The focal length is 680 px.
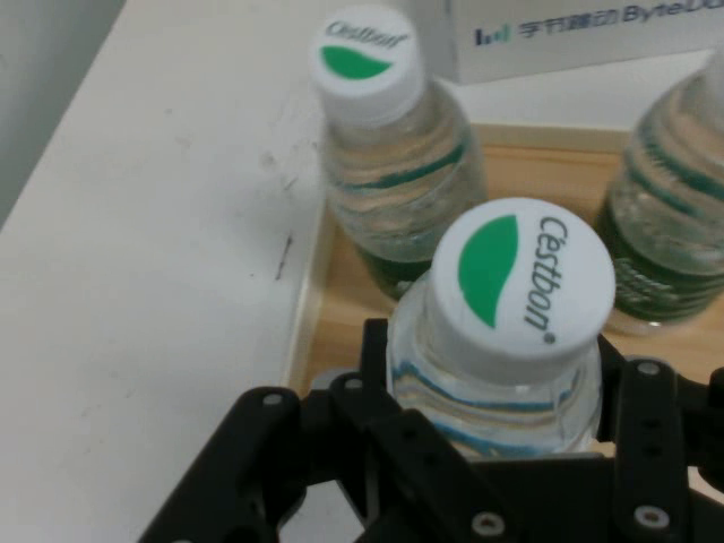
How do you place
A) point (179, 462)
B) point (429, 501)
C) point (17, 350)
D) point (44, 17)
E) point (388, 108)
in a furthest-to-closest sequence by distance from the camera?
point (44, 17) > point (17, 350) > point (179, 462) > point (388, 108) > point (429, 501)

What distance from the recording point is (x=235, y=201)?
396 millimetres

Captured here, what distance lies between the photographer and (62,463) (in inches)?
14.05

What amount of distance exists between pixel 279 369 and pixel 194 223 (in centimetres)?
10.4

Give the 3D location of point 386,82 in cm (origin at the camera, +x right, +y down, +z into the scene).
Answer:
(0.6, -5.1, 18.4)

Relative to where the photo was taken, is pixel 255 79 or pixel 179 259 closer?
pixel 179 259

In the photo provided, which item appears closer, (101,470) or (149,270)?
(101,470)

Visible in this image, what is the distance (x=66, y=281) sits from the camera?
1.299 feet

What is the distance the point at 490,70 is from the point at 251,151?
145 millimetres

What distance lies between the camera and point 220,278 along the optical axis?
14.96 inches

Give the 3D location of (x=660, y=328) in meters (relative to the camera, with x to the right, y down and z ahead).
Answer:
(0.132, 0.026, 0.306)

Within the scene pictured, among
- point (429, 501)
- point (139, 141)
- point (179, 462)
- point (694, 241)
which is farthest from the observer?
point (139, 141)

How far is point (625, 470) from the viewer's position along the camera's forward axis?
0.105 metres

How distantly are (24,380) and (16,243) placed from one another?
0.086 m

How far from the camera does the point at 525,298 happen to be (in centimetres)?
13.2

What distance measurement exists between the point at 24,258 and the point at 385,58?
30.6 cm

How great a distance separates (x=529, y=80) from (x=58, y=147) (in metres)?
0.292

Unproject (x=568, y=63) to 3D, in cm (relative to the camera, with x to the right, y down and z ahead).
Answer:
(11.5, -11.6, 38.7)

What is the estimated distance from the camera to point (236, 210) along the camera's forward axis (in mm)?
394

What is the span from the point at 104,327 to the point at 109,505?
0.094m

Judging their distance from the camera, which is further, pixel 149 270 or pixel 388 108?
pixel 149 270

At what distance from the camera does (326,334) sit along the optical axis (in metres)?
0.354

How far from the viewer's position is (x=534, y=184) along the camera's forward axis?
36.4 cm
